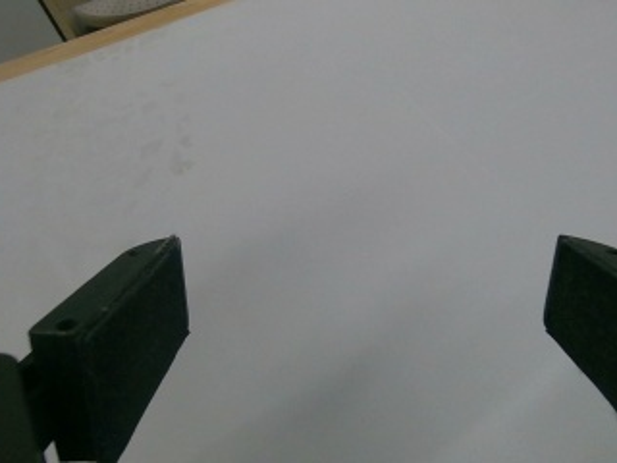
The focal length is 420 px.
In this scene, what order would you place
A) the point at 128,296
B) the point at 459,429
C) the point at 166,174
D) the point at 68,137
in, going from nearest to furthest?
the point at 128,296, the point at 459,429, the point at 166,174, the point at 68,137

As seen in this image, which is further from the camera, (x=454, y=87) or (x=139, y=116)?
(x=139, y=116)

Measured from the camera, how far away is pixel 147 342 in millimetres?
79

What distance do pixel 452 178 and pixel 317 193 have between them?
67mm

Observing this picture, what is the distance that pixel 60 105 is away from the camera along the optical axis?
290 mm

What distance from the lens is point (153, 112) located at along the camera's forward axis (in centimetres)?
27.1

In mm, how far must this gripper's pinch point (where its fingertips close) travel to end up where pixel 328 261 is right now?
70

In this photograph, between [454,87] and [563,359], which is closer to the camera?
[563,359]

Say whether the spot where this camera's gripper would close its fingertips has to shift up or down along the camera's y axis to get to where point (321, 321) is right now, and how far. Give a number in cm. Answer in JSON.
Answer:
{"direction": "down", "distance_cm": 2.9}

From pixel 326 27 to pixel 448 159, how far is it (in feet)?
0.541

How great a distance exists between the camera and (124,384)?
7.1 centimetres

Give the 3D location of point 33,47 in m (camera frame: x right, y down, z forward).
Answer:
(-0.747, -0.502, 1.145)

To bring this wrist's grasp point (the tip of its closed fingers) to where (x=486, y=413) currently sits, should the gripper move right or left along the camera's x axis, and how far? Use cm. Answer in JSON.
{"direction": "right", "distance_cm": 4.5}

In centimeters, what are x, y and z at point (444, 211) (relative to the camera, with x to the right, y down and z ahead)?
(6.3, -0.9, 19.0)

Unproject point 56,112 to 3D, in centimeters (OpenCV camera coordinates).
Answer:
(-17.0, -8.0, 28.5)

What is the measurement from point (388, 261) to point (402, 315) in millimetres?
26

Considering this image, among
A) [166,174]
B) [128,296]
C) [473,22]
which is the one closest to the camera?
[128,296]

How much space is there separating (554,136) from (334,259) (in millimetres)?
134

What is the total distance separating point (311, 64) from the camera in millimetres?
282

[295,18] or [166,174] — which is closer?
[166,174]

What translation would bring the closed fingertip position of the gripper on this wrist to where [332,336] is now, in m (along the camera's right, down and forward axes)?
(-0.004, 0.034, 0.047)

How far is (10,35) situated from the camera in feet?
3.616

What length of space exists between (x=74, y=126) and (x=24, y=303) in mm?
133

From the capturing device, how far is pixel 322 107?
0.824ft

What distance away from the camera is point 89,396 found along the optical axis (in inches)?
2.48

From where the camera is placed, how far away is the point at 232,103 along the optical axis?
26.6cm

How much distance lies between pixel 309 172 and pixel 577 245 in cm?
14.8
